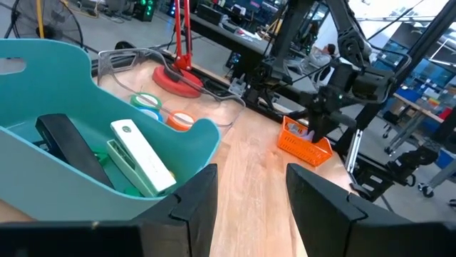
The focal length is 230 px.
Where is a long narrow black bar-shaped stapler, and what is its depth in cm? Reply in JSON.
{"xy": [68, 147], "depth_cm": 27.8}
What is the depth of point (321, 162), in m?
0.629
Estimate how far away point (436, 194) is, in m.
3.410
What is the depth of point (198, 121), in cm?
33.4
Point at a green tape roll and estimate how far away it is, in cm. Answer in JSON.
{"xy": [141, 102], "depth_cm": 46.3}
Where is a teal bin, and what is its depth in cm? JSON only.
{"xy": [46, 188], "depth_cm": 20.5}
